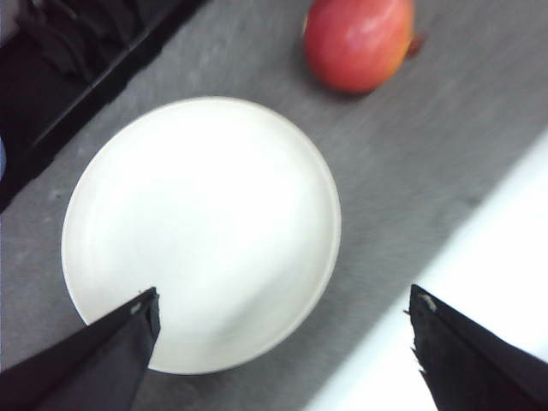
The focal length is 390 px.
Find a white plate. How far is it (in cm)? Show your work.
Location: (206, 205)
Opposite edges: (95, 157), (312, 309)
Apparent size = √((312 − 95)² + (309 − 157)²) = 265 px
Physical size ≈ 20.5 cm
Distance = focal length × physical size ÷ apparent size = 390 × 20.5 ÷ 265 = 30.2 cm
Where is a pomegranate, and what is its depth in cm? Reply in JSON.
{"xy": [358, 40], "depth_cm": 27.2}
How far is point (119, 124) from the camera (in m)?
0.345
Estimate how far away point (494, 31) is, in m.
0.334
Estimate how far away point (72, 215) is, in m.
0.300
